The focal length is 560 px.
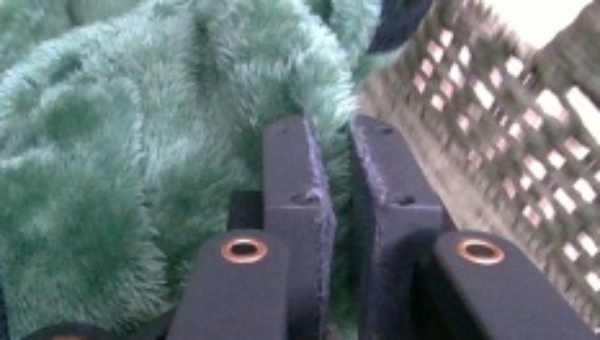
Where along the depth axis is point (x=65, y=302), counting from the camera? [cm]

11.2 cm

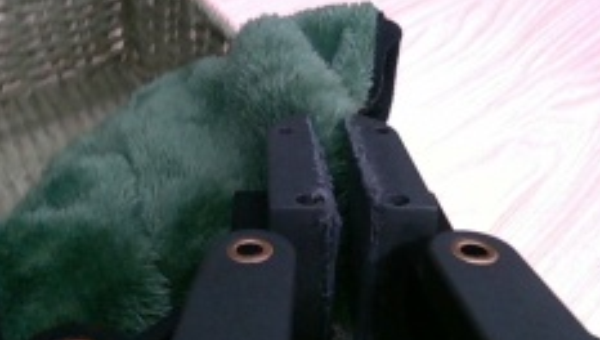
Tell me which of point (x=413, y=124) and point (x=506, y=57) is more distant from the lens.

Point (x=506, y=57)

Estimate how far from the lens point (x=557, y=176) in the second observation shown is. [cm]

40.7 cm

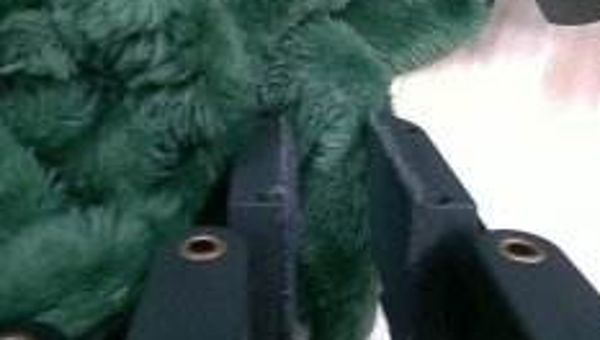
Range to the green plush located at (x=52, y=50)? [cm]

7.8 cm

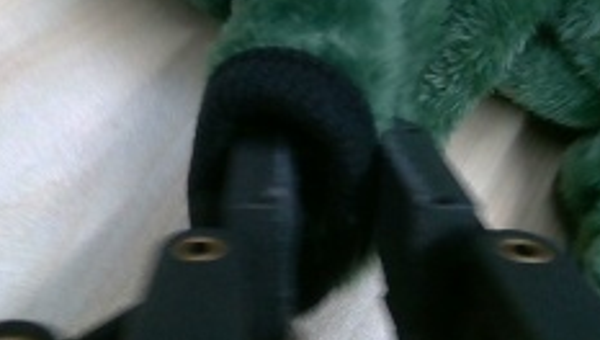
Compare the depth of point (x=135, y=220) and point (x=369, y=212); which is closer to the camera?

Point (x=369, y=212)

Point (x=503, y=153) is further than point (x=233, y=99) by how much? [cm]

5.3 cm

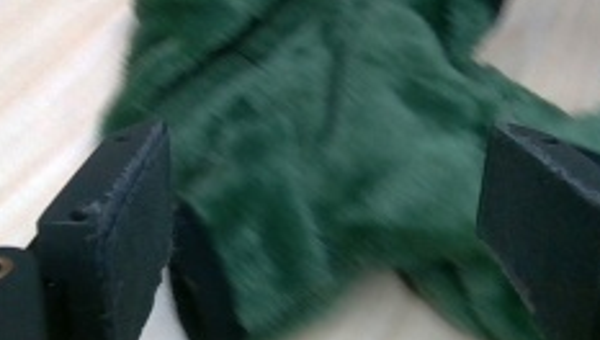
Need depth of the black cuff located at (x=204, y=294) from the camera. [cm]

16.6 cm

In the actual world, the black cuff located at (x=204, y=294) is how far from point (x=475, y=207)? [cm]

8.2 cm

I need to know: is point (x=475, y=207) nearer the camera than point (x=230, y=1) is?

Yes

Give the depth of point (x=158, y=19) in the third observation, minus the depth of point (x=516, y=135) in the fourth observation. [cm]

-6.1 cm

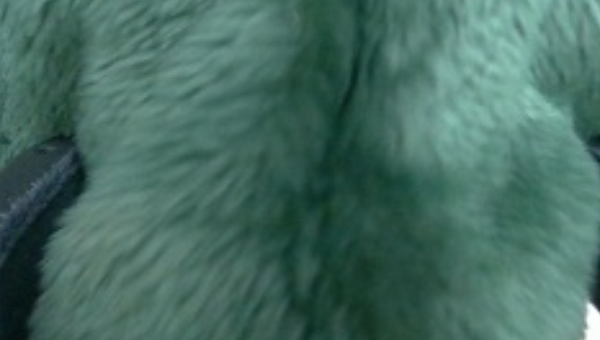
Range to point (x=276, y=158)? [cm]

7.2 cm

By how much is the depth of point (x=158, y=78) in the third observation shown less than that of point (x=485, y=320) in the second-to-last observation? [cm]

9.7 cm

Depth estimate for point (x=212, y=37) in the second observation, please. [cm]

26.2 cm

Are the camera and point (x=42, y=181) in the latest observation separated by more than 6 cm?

Yes

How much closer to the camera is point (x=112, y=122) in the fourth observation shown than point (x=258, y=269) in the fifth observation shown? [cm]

4.9 cm

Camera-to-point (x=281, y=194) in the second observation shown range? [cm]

8.3 cm

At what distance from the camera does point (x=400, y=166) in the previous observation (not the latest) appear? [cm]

16.5 cm

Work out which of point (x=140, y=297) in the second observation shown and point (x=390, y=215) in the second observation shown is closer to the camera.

Point (x=390, y=215) in the second observation shown

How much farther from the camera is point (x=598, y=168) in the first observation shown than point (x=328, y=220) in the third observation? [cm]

6.7 cm

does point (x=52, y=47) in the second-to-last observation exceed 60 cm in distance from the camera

No

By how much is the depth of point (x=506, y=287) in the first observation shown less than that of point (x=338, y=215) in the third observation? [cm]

2.7 cm

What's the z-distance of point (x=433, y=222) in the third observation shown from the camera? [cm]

7.5 cm

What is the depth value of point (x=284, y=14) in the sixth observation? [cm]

7.2 cm

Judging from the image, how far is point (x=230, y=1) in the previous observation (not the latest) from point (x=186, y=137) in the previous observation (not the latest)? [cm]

5.8 cm

